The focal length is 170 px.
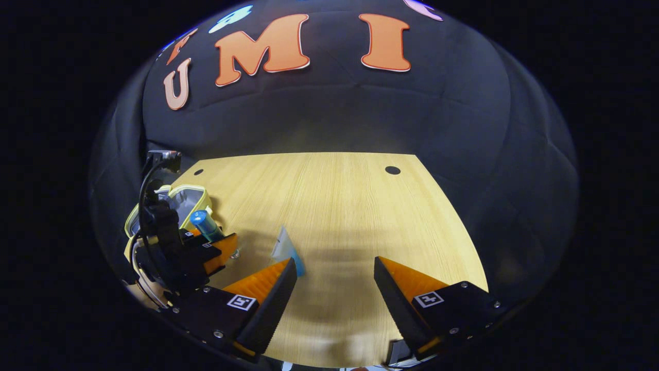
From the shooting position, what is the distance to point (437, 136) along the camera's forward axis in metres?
0.511

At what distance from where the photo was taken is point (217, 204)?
426 millimetres

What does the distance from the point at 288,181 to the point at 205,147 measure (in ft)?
1.862

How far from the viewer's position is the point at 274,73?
396 millimetres

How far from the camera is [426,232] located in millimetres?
310

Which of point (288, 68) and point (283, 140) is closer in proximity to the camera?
point (288, 68)

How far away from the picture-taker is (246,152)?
2.197 feet

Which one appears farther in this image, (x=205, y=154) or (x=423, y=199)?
(x=205, y=154)

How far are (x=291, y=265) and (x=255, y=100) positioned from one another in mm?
615

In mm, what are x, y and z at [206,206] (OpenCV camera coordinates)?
(-334, 51, 350)

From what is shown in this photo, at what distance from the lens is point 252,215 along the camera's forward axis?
384 millimetres

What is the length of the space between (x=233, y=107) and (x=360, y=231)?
668 mm

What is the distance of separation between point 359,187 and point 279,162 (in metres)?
0.336

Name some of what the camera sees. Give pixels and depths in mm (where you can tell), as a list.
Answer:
- table (350, 206): 397 mm
- suitcase (177, 200)
- cable (146, 180)
- tube (287, 251)
- blue bottle (205, 224)

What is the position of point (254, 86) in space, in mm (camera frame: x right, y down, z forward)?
(-272, -419, 432)

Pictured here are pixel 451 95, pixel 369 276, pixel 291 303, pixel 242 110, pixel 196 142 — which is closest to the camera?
pixel 291 303

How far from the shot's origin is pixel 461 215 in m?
0.551

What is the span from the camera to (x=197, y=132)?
1.865ft
